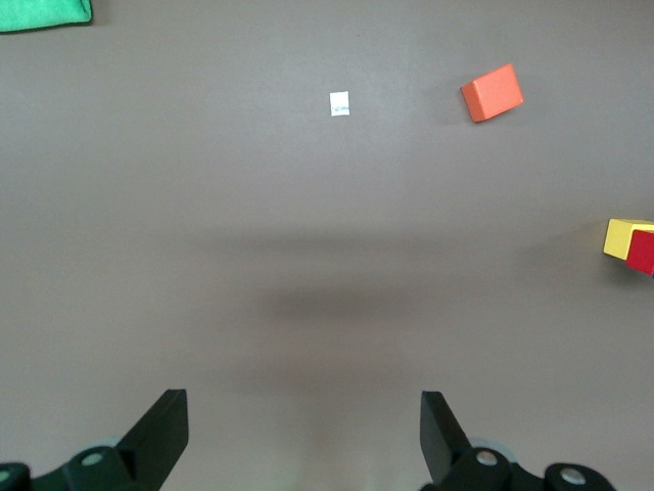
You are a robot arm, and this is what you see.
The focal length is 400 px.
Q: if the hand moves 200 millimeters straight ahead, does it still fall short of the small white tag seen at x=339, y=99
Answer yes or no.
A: yes
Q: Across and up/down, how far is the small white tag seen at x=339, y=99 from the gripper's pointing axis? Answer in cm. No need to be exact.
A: 2 centimeters to the right; 23 centimeters up
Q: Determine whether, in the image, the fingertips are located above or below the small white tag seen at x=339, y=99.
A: below
